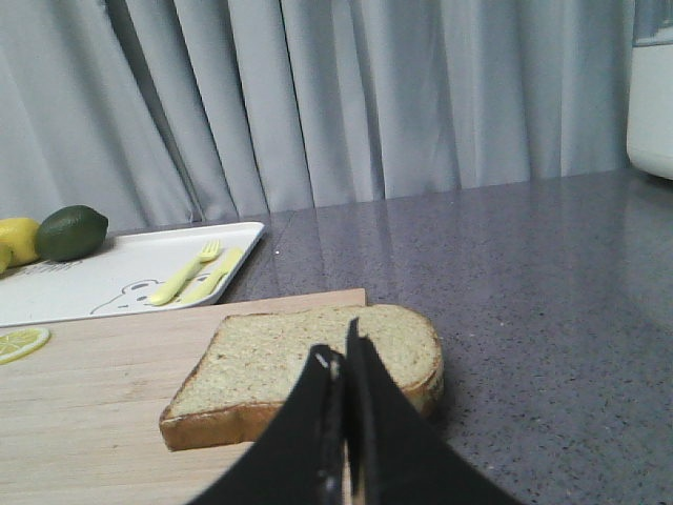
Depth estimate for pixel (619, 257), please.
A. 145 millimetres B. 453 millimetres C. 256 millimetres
B.

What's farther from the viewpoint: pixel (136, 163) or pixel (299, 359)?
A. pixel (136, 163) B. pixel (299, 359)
A.

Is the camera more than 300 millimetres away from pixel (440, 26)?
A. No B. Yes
B.

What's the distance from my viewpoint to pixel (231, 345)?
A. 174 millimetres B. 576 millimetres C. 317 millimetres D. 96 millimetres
C.

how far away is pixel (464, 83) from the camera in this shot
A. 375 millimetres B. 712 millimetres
B.

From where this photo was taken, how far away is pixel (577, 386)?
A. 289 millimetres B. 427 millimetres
A.

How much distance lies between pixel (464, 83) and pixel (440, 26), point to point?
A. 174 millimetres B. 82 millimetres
B.

